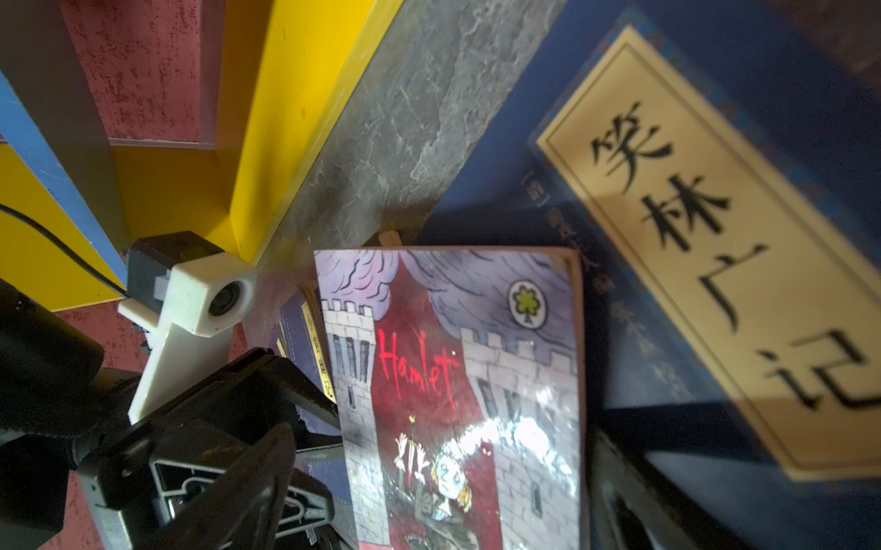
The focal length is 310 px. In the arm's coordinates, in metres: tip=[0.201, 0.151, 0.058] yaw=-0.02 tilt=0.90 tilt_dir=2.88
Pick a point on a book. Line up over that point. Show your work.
Book: pixel (454, 327)
Spot straight below the gripper: (476, 413)
Error right in the image: about -0.011 m
Error up in the image: about 0.026 m
Image right, in the arm's axes = (cos(yaw), sin(yaw)) = (cos(-0.02), sin(-0.02)) = (1.000, -0.020)
Image up, in the arm's axes = (-sin(yaw), cos(yaw)) = (0.020, 1.000)
Move = error right * image right + error up * image up = -0.011 * (1.000, -0.020) + 0.026 * (0.020, 1.000) = (-0.010, 0.026) m
Target = tip + move = (0.201, 0.151) + (-0.010, 0.026) = (0.191, 0.177) m
Distance to move = sqrt((-0.010)^2 + 0.026^2) = 0.028 m
Lined up before the move (within 0.02 m)? 0.028 >= 0.02, so no
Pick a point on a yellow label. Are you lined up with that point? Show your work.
Yellow label: pixel (766, 289)
Spot straight below the gripper: (476, 413)
Error right in the image: about 0.058 m
Error up in the image: about 0.054 m
Image right, in the arm's axes = (cos(yaw), sin(yaw)) = (cos(-0.02), sin(-0.02)) = (1.000, -0.020)
Image up, in the arm's axes = (-sin(yaw), cos(yaw)) = (0.020, 1.000)
Move = error right * image right + error up * image up = 0.058 * (1.000, -0.020) + 0.054 * (0.020, 1.000) = (0.059, 0.053) m
Target = tip + move = (0.201, 0.151) + (0.059, 0.053) = (0.260, 0.204) m
Distance to move = sqrt(0.059^2 + 0.053^2) = 0.079 m
Lined up (within 0.02 m)? 0.079 >= 0.02, so no
